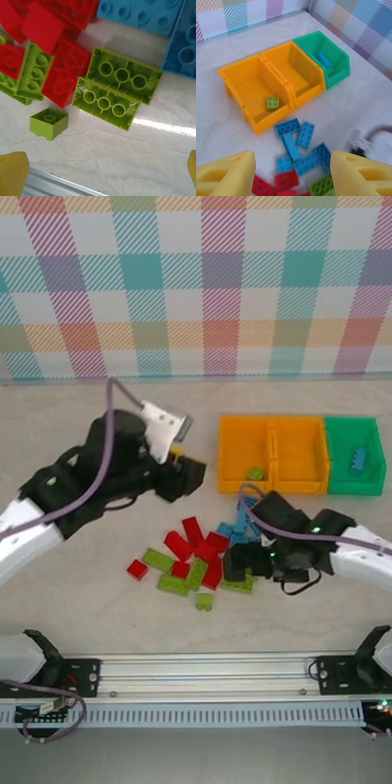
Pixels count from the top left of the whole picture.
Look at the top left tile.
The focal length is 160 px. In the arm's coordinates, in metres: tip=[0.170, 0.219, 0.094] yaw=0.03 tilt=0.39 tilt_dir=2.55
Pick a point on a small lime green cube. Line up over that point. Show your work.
Small lime green cube: pixel (49, 122)
Going straight down, the gripper lands at: (129, 120)
Gap right in the image ≈ -0.087 m
Gap up in the image ≈ -0.009 m
Image right, in the arm's axes = (cos(yaw), sin(yaw)) = (cos(0.03), sin(0.03)) = (1.000, 0.030)
Image up, in the arm's axes = (-sin(yaw), cos(yaw)) = (-0.030, 1.000)
Move = gap right * image right + gap up * image up = -0.087 * (1.000, 0.030) + (-0.009) * (-0.030, 1.000) = (-0.087, -0.012) m
New position = tip + move = (0.170, 0.219) + (-0.087, -0.012) = (0.083, 0.207) m
Distance to move = sqrt((-0.087)^2 + (-0.012)^2) = 0.088 m
Lined up already (within 0.02 m)? 0.088 >= 0.02, so no
